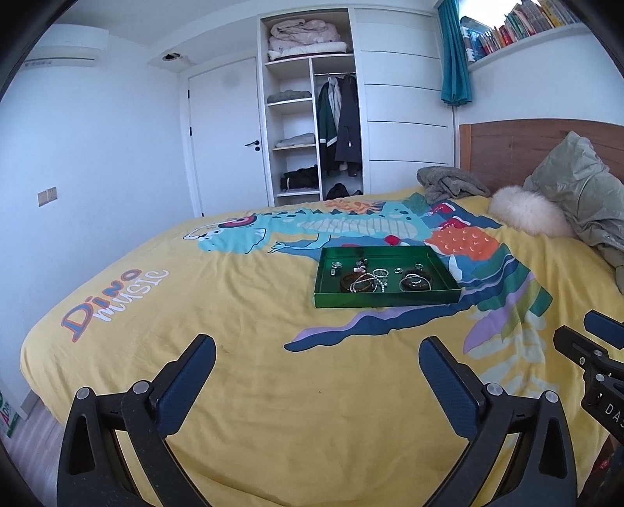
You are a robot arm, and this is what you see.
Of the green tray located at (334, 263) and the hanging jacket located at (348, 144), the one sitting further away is the hanging jacket.
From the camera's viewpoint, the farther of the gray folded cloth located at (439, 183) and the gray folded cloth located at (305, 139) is the gray folded cloth located at (305, 139).
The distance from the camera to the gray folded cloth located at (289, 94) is 1502 millimetres.
